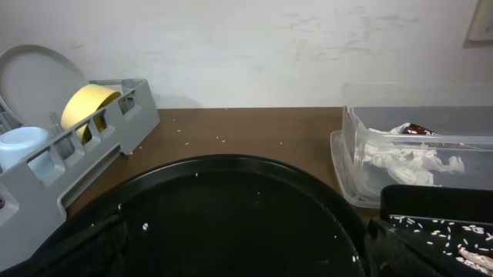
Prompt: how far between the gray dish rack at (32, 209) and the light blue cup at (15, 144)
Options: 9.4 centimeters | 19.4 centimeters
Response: 9.4 centimeters

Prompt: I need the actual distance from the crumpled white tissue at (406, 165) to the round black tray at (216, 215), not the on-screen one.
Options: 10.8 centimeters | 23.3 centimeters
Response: 23.3 centimeters

